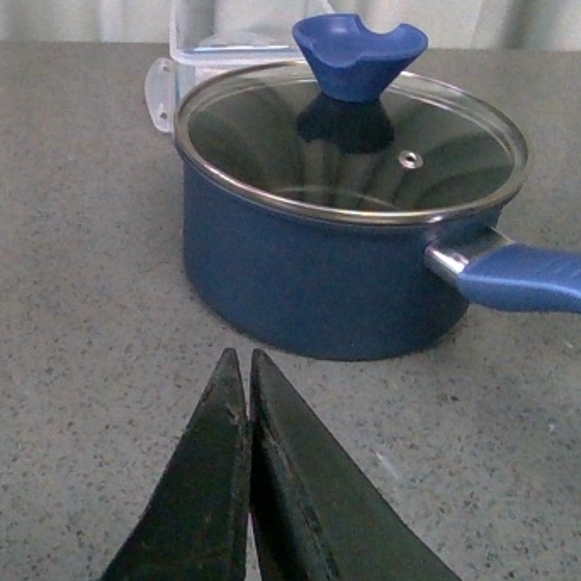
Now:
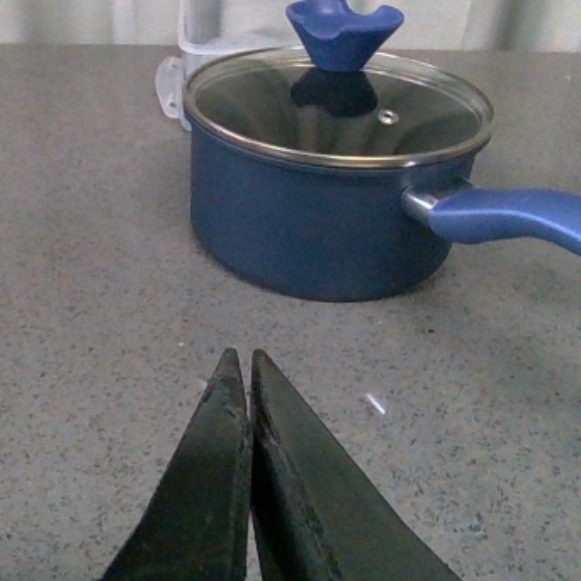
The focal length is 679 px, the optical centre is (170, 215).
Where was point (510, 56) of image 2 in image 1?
[524, 56]
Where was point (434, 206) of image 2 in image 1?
[463, 267]
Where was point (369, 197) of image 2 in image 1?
[388, 254]
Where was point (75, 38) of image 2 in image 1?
[59, 33]
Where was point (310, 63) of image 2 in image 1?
[316, 85]
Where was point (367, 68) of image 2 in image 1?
[383, 93]
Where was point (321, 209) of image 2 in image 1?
[333, 266]
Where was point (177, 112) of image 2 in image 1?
[168, 126]
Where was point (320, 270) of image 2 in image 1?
[329, 329]
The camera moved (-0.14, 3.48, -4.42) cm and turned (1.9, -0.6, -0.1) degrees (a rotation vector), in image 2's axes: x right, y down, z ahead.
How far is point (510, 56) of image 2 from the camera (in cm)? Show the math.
Match in image 1: (524, 56)
Lens distortion: small
Corrected for the turn = (524, 56) rotated by (-1.9, 0.6, 0.1) degrees = (531, 79)
Parallax in y = 79 − 56 = 23 px
Pixels from centre = 79 − 215 = -136 px
Depth = (focal length × move down − pixels from centre × move ahead) / parallax = (679 × 3.48 − (-136) × (-4.42)) / 23 = (2362.92 − 601.12) / 23 = 1761.8 / 23 = 76.6 cm
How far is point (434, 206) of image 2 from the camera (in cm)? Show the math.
Match in image 1: (463, 267)
Lens distortion: small
Corrected for the turn = (463, 267) rotated by (-1.9, 0.6, 0.1) degrees = (472, 291)
Parallax in y = 291 − 206 = 85 px
Pixels from centre = 291 − 215 = 76 px
Depth = (focal length × move down − pixels from centre × move ahead) / parallax = (679 × 3.48 − 76 × (-4.42)) / 85 = (2362.92 − (-335.92)) / 85 = 2698.84 / 85 = 31.8 cm
